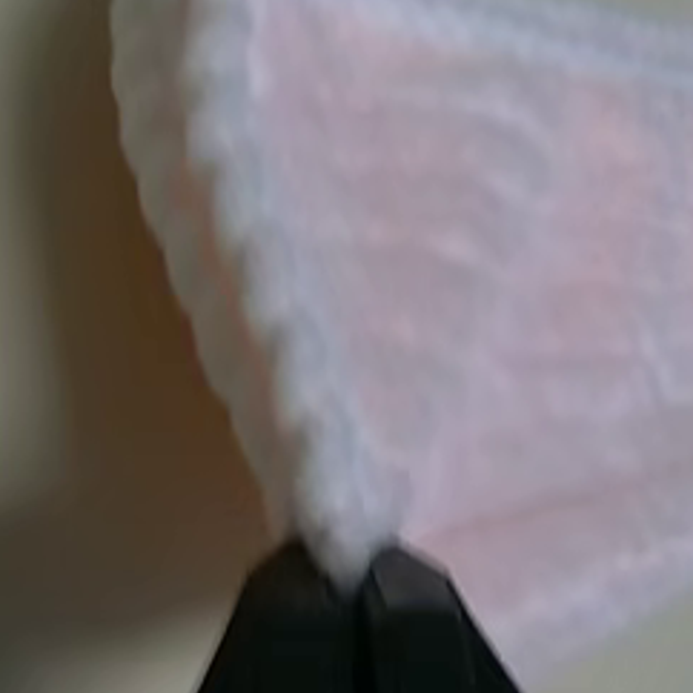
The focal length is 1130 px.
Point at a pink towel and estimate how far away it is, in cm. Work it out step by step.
Position in the image: (565, 290)
Edge pixels: (554, 1), (554, 657)
Apparent span = 657 - 1 = 656 px
True span ≈ 11.9 cm
Distance from the camera = focal length · true span / apparent span = 1130 · 11.9 / 656 = 20.5 cm
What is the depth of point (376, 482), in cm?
11.7
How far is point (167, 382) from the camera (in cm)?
17.6
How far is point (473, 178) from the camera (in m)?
0.180
